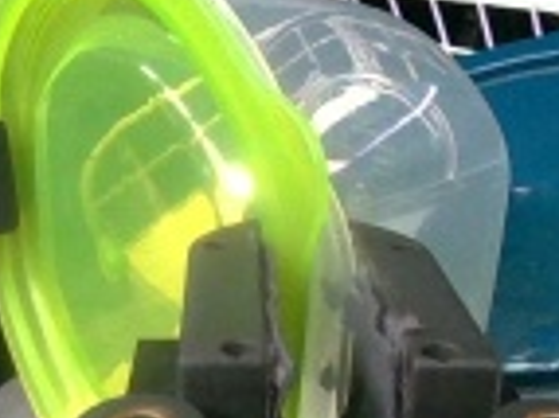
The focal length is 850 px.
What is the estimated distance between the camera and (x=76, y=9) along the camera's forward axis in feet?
0.529

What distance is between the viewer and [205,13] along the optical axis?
4.07 inches

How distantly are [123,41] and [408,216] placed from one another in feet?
0.210

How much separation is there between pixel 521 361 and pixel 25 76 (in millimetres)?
115

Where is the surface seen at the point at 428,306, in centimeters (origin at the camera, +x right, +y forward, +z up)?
(1.5, 8.6, -1.0)

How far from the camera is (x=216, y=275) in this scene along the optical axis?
0.093 meters

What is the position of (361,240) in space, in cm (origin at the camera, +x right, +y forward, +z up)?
(0.9, 10.1, -0.4)

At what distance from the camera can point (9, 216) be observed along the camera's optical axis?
0.582 ft

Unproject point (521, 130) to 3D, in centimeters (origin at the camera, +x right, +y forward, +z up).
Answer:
(6.3, 22.8, 2.0)

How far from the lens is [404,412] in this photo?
0.255 ft

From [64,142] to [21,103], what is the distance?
0.51 inches

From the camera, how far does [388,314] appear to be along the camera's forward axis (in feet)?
0.278

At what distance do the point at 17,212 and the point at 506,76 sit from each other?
5.75 inches

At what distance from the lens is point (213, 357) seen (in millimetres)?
75

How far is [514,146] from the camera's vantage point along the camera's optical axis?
224 millimetres

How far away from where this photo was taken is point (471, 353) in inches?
3.06
